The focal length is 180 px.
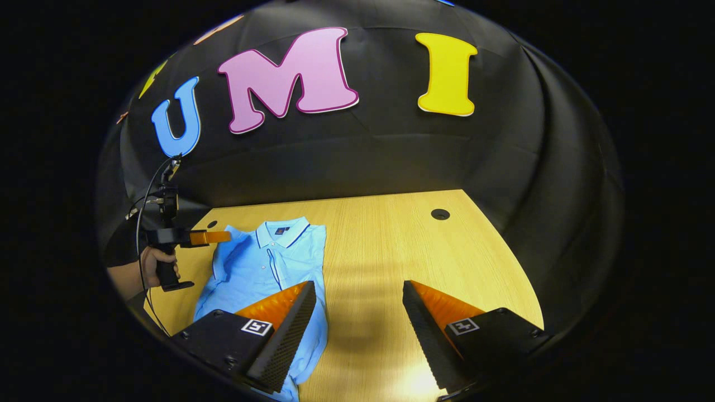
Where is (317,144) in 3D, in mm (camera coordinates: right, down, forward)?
(-110, -185, 450)

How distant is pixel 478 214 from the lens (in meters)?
0.438

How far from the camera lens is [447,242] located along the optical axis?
37.6 centimetres

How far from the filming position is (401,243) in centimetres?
40.0

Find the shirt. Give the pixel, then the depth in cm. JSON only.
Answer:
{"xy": [262, 268], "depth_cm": 36.2}

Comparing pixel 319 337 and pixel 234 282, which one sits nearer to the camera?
pixel 319 337

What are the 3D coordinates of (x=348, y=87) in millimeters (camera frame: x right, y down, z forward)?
(-22, -308, 331)

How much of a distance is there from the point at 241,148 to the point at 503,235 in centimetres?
105.8

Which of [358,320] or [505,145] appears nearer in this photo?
[358,320]

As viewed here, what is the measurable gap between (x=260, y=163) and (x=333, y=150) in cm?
23.9

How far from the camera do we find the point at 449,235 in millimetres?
393

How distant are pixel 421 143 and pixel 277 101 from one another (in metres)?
0.399

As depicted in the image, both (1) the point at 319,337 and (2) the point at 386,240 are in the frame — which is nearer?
(1) the point at 319,337

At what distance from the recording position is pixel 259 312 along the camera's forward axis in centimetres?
8.0

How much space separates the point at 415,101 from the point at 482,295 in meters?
0.494

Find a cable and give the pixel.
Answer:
(145, 196)

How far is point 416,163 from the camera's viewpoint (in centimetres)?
49.3

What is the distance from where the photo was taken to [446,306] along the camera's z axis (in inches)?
3.53

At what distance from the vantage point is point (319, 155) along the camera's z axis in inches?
18.75
